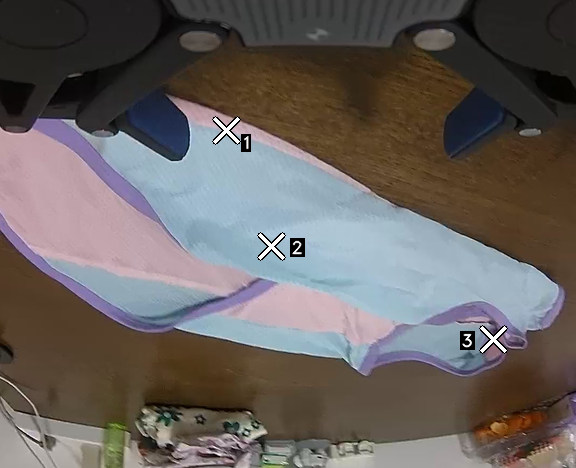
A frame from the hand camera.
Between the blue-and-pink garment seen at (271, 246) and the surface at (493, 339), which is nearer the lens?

blue-and-pink garment seen at (271, 246)

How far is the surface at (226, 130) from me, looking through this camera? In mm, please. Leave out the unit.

200

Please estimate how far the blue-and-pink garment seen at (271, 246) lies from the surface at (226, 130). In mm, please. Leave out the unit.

86

